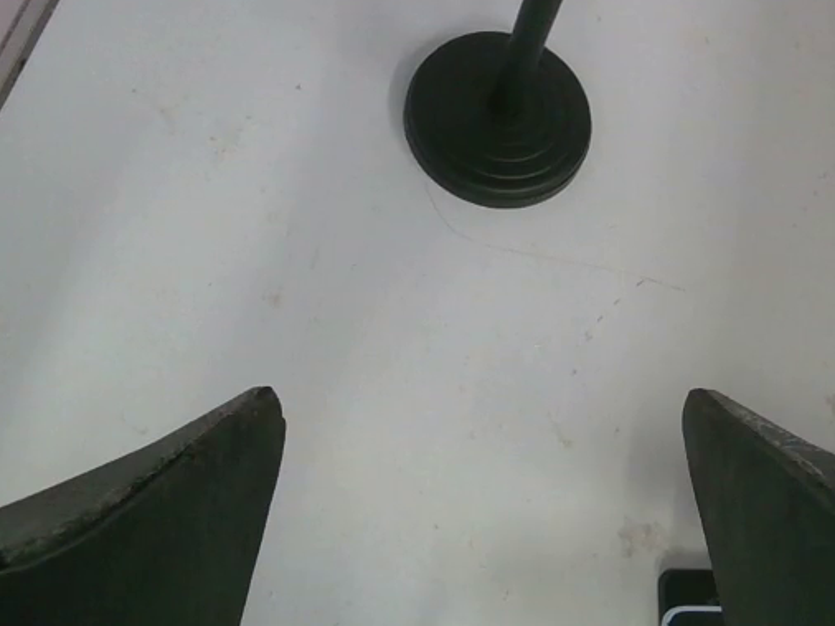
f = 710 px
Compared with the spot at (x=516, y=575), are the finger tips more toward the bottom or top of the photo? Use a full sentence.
The finger tips are nearer the top of the photo than the spot at (x=516, y=575).
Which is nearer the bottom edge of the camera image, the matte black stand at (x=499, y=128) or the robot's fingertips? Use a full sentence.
The robot's fingertips are nearer the bottom of the camera image than the matte black stand at (x=499, y=128).
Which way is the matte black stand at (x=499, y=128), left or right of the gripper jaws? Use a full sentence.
The matte black stand at (x=499, y=128) is positioned to the gripper's right.
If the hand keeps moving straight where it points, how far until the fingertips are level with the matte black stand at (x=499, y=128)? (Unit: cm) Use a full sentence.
In the pointing direction, the distance still to close between the jaws and the matte black stand at (x=499, y=128) is 26.5cm.
